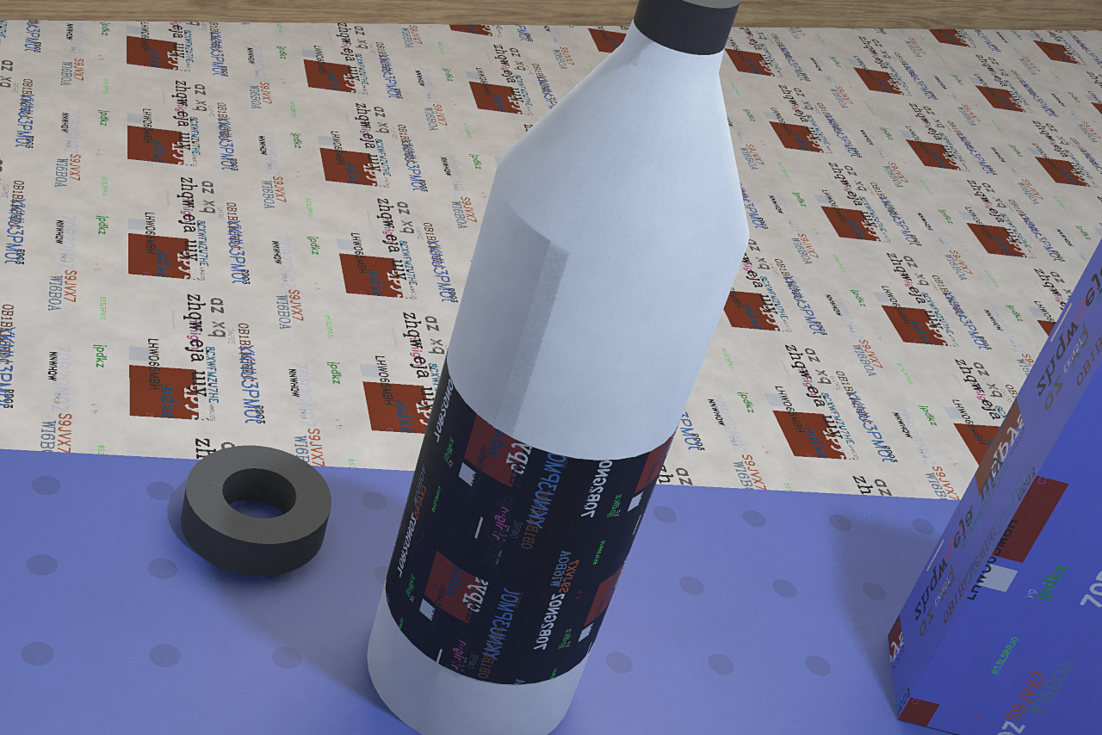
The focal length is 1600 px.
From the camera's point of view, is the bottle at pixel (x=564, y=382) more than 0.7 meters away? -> No
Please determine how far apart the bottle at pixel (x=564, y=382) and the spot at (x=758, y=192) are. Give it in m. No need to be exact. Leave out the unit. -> 2.6
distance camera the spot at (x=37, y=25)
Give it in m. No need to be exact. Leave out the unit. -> 2.9
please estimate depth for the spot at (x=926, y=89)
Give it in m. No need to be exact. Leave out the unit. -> 3.7
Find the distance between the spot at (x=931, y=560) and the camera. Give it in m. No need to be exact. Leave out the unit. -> 0.7
